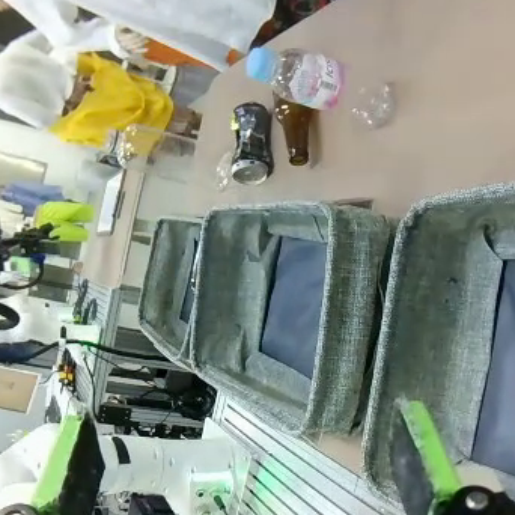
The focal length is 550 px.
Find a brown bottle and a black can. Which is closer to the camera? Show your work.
Brown bottle: at (294, 130), depth ≈ 71.0 cm
Black can: at (250, 118), depth ≈ 83.7 cm
Compare the depths: 71.0 < 83.7
Closer: brown bottle
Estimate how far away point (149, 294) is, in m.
1.059
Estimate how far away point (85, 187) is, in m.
5.937
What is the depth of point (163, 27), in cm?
118.4
